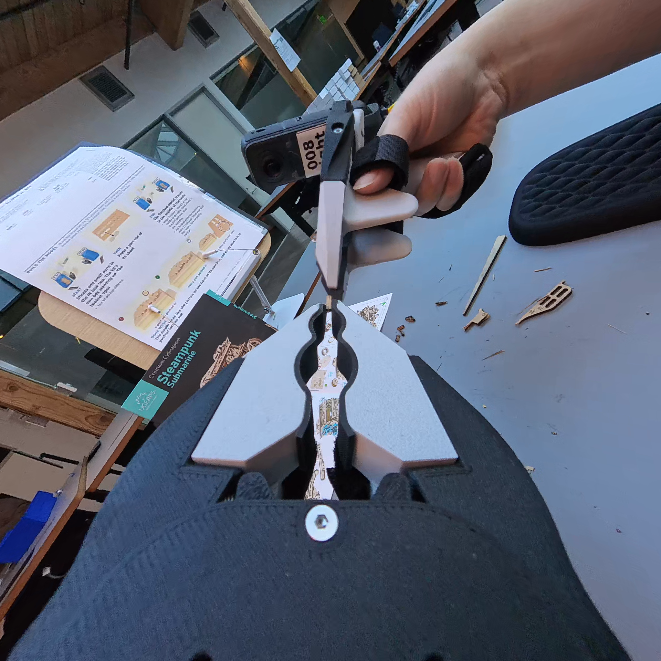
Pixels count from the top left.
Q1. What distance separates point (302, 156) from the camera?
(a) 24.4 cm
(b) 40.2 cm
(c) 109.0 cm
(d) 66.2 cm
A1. (a)

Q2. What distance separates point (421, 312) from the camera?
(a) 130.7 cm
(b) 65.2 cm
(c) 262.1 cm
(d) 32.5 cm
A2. (d)

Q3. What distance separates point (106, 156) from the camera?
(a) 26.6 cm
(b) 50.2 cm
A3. (b)

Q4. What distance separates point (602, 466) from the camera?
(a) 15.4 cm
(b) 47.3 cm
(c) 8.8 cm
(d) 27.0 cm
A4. (a)

